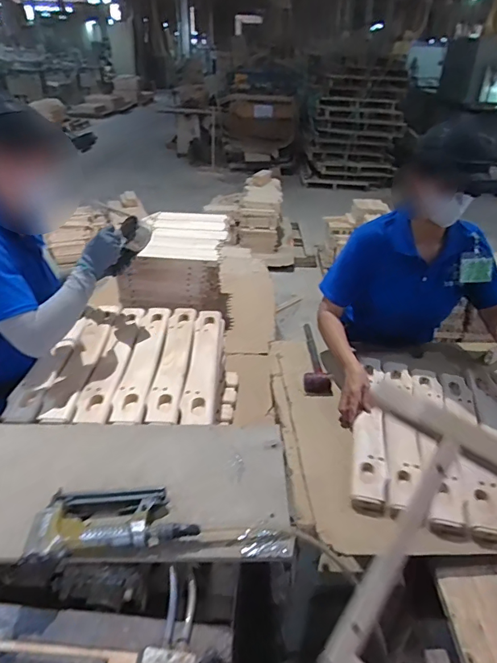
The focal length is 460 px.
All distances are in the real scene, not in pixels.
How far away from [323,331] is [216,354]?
0.316 meters

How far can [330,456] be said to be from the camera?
1.018m

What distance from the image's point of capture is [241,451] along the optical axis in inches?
34.04

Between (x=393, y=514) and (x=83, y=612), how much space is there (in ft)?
1.870

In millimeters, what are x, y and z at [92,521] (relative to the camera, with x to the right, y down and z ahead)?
(-247, 302, 724)

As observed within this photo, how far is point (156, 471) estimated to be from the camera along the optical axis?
2.681 ft

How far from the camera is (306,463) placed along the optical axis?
100.5 centimetres

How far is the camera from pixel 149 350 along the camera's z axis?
117.8 cm

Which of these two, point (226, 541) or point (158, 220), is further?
point (158, 220)

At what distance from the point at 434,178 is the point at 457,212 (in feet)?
0.348

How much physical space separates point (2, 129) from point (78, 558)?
2.908ft

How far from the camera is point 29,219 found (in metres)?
1.121

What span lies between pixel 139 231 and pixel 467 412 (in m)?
0.959

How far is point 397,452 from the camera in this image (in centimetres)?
99.0

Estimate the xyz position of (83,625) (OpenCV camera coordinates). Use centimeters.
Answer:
(-23.1, 41.3, 63.9)

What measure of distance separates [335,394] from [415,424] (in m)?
0.659

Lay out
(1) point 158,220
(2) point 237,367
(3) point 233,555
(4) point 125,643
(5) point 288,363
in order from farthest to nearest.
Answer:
(1) point 158,220, (2) point 237,367, (5) point 288,363, (3) point 233,555, (4) point 125,643

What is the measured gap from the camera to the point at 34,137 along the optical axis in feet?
3.474

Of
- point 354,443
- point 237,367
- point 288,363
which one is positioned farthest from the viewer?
point 237,367

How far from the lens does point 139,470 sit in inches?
32.20

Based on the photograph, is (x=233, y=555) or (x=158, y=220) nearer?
(x=233, y=555)

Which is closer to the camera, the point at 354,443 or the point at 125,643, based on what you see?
the point at 125,643

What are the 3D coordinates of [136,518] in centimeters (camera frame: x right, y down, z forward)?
(-17.4, 28.9, 70.4)
